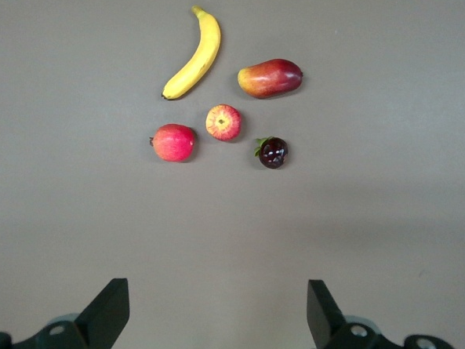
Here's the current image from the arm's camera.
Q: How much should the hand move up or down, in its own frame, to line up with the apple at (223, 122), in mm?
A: You'd move 134 millimeters up.
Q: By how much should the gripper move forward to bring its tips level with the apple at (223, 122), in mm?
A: Around 417 millimeters forward.
